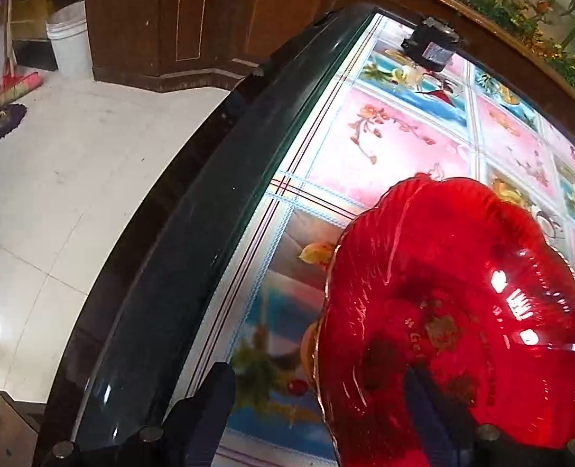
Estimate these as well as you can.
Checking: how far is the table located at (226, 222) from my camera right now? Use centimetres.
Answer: 17.5 centimetres.
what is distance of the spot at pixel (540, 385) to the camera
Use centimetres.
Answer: 14.4 centimetres.
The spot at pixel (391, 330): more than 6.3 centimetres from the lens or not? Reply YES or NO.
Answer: YES.
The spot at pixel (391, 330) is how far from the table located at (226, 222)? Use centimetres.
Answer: 10.5 centimetres.
